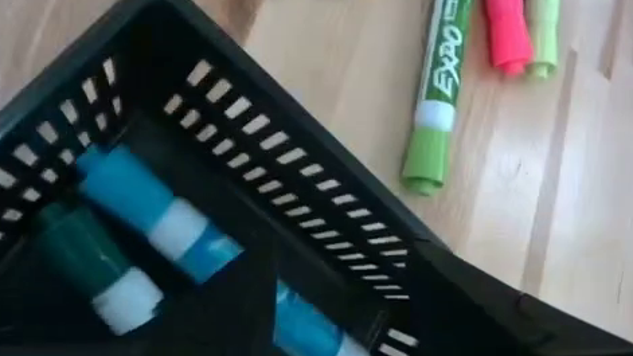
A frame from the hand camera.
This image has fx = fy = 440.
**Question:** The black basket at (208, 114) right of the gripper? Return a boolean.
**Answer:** false

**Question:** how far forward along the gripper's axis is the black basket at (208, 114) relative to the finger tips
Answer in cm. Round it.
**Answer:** 3 cm

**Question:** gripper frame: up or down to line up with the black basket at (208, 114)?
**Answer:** up

